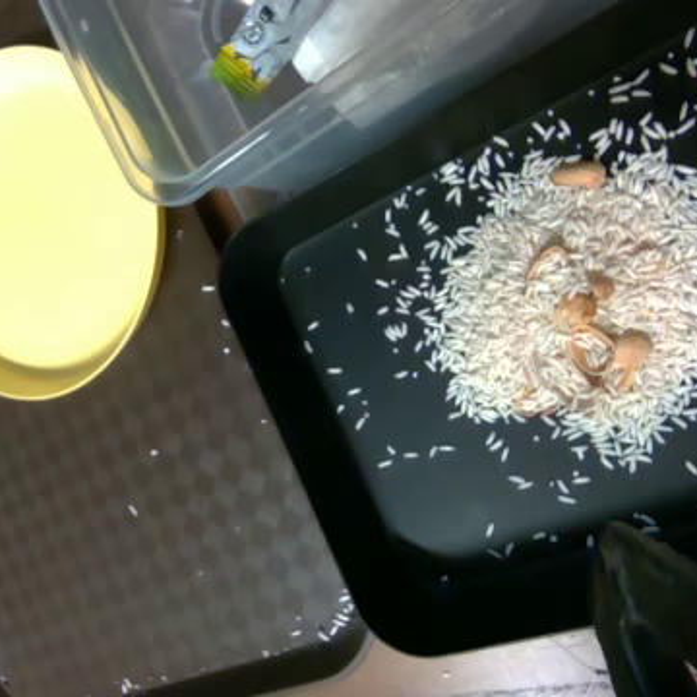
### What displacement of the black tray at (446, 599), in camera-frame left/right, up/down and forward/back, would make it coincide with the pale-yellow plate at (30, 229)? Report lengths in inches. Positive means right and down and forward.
(-8.3, -6.9, 3.2)

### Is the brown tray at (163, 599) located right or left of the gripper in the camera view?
left

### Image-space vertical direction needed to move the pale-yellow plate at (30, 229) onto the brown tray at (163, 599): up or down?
down

